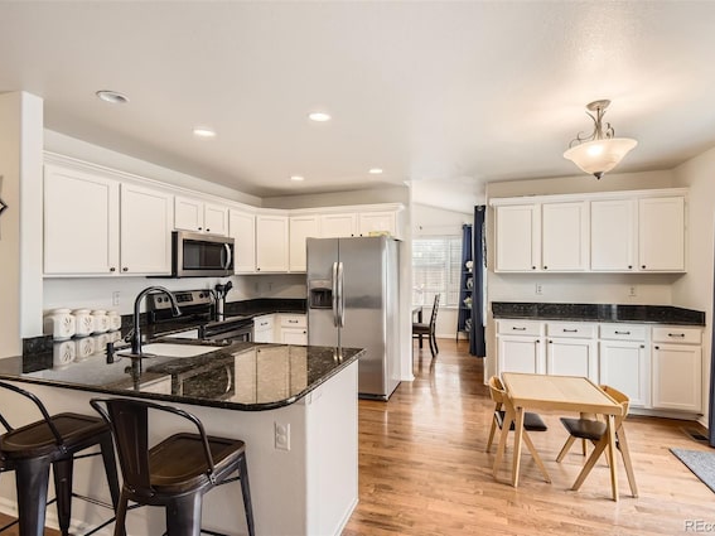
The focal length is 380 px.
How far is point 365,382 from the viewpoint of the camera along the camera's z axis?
164 inches

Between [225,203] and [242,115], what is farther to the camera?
[225,203]

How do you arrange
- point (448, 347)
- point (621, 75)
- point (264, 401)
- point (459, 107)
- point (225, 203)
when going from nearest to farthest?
1. point (264, 401)
2. point (621, 75)
3. point (459, 107)
4. point (225, 203)
5. point (448, 347)

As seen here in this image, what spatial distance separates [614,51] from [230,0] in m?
1.75

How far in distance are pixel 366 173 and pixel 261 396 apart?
3160 millimetres

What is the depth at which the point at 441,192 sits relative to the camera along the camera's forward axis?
6144 mm

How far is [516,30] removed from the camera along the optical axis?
1.65 metres

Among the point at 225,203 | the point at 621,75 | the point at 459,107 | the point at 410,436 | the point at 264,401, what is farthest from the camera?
the point at 225,203

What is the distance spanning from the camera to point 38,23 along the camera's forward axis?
5.30ft

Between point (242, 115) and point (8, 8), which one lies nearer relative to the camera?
point (8, 8)

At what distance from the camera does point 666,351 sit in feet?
11.5

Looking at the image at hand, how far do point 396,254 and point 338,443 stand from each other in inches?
114

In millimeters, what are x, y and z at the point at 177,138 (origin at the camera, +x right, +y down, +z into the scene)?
(-1444, -1041, 3041)

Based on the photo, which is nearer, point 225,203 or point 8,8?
point 8,8

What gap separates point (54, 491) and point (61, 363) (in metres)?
0.69

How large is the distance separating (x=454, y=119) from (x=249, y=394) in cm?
223

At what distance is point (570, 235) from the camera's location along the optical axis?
4031 millimetres

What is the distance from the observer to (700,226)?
11.3ft

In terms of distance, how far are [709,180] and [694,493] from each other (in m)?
2.60

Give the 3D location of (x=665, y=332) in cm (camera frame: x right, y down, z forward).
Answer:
(289, 60, 351)

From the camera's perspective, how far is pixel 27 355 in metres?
2.27

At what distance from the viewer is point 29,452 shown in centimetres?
161

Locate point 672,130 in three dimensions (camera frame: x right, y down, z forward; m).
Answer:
(2.41, -1.05, 2.86)
